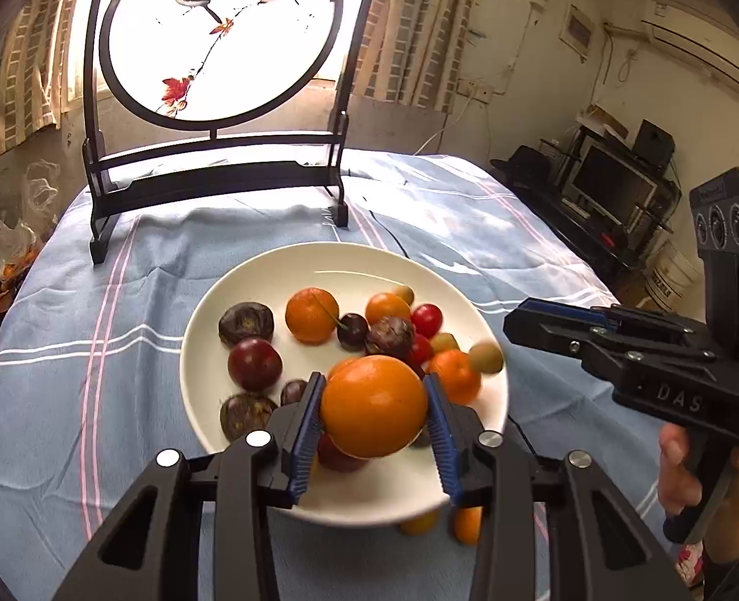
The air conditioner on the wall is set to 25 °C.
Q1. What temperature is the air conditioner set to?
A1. 25 °C

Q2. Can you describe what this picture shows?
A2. A gripper holds a round orange fruit above a white plate of assorted small fruits on a blue cloth with pink and white stripes, with a black-framed round decorative piece behind it and a desk with a monitor in the background.

Q3. Compute the depth of the white plate located at (237, 297) in camera coordinates. A rough figure will do.
A3. Somewhere near 25 centimeters.

Q4. Estimate depth: the black stand located at (217, 177). A rough figure will do.
A4. The camera is 35 centimeters from the black stand located at (217, 177).

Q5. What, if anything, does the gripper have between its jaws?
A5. It is holding a round orange fruit.

Q6. How far from the white plate located at (237, 297) is point (461, 543)? A rough figure will do.
A6. Somewhere around 26 centimeters.

Q7. Depth check: is point (210, 393) in front of point (502, 76) from the camera's point of view? True or false?
A7. true

